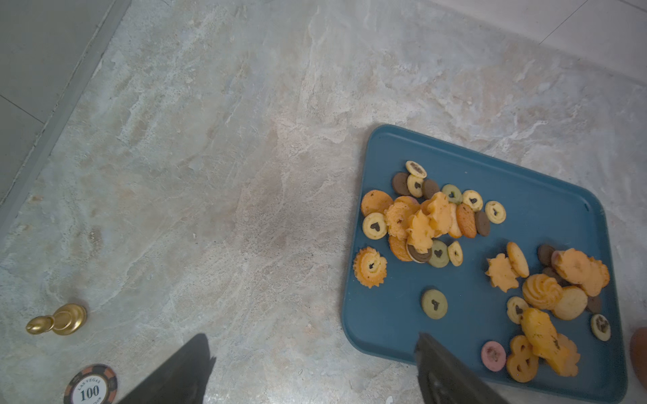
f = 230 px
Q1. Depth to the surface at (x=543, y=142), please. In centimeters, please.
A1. Roughly 35.5 cm.

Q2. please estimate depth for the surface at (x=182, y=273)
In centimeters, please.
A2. Roughly 22.9 cm.

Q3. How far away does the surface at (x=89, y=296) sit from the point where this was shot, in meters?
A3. Roughly 0.212 m.

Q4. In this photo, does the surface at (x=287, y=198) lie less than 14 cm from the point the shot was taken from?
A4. No.

